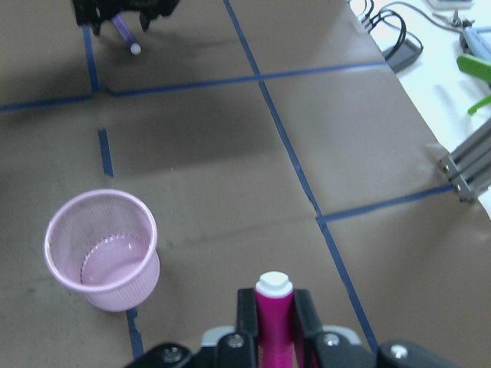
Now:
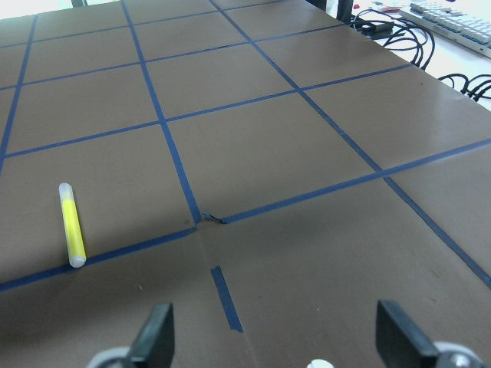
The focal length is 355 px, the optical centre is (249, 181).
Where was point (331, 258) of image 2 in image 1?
[193, 135]
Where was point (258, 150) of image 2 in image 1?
[162, 37]
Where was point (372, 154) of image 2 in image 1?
[258, 59]
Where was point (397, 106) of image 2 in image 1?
[298, 19]
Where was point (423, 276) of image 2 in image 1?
[256, 157]
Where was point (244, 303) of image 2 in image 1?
[118, 157]
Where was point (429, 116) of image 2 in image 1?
[320, 33]
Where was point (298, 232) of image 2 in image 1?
[175, 113]
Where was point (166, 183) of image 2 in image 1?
[73, 53]
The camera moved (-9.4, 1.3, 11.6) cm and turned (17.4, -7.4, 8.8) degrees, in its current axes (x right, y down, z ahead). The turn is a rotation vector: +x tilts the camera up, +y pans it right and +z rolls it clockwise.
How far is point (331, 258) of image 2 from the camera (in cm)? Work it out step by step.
In image 1: (193, 135)
Lens distortion: small
Without the rotation = (193, 135) rotated by (-17.4, 7.4, -8.8) degrees = (241, 249)
Parallax in x = 241 - 331 = -90 px
Pixels from centre = 241 - 249 = -8 px
Depth = (focal length · move right - pixels from centre · move ahead) / parallax = (355 · (-9.4) - (-8) · 11.6) / (-90) = (-3337 - (-92.8)) / (-90) = -3244.2 / (-90) = 36.0 cm
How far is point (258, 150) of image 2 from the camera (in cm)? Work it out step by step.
In image 1: (162, 37)
Lens distortion: small
Without the rotation = (162, 37) rotated by (-17.4, 7.4, -8.8) degrees = (202, 164)
Parallax in x = 202 - 258 = -56 px
Pixels from centre = 202 - 249 = -47 px
Depth = (focal length · move right - pixels from centre · move ahead) / parallax = (355 · (-9.4) - (-47) · 11.6) / (-56) = (-3337 - (-545.2)) / (-56) = -2791.8 / (-56) = 49.9 cm
